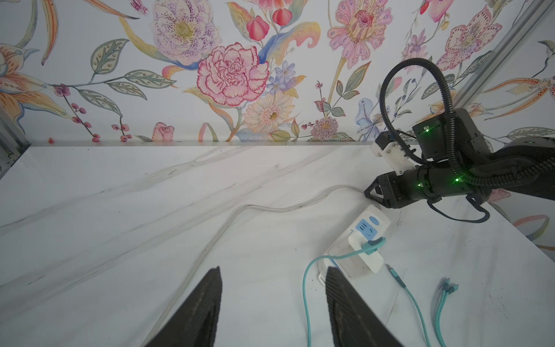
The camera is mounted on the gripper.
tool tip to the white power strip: 331 mm
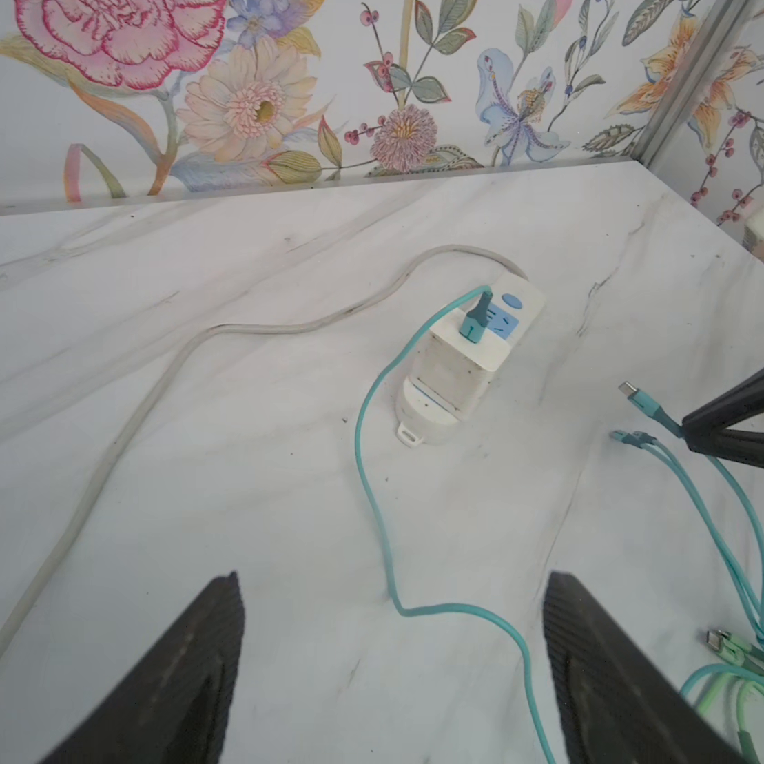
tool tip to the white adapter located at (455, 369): 217 mm
